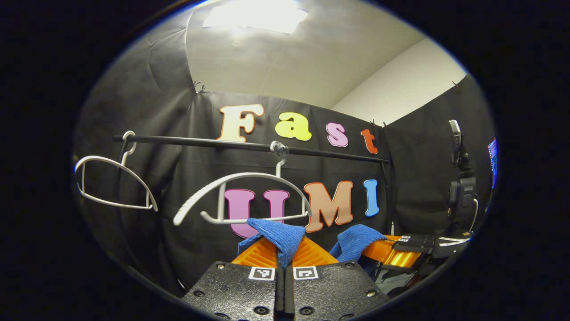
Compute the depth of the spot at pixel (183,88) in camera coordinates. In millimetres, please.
536 millimetres
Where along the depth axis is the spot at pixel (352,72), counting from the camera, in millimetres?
1426 millimetres
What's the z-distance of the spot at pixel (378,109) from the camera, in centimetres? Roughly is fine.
138 centimetres
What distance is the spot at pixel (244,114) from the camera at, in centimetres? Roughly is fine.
76 centimetres
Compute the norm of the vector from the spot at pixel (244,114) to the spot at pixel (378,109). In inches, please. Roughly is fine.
63 inches
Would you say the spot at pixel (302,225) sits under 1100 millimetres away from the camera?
yes
